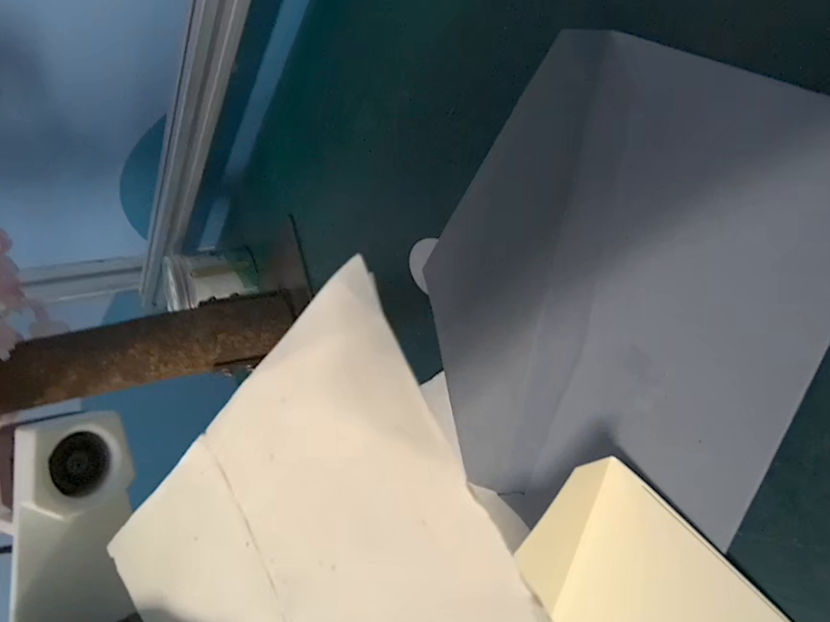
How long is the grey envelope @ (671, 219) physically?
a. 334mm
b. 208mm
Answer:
b.
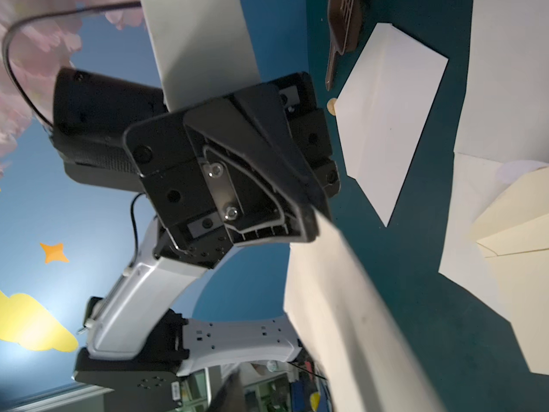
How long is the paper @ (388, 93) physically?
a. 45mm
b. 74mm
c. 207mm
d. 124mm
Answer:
c.
